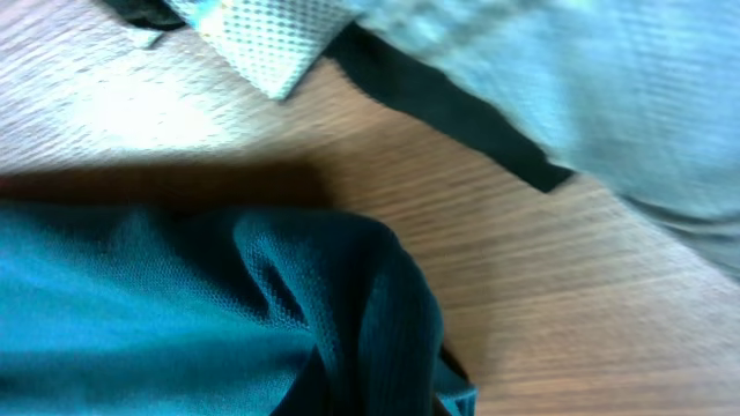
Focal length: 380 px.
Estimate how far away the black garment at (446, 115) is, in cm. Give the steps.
Real size ~ 1.3 cm
Opposite edges: (439, 130), (461, 90)
Apparent size = sqrt((461 - 439)**2 + (130 - 90)**2) = 46 px
Depth = focal length * real size / apparent size = 380 * 1.3 / 46 = 10.7 cm
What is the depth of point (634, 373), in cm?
15.4
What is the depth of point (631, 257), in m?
0.128
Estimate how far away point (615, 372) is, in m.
0.156
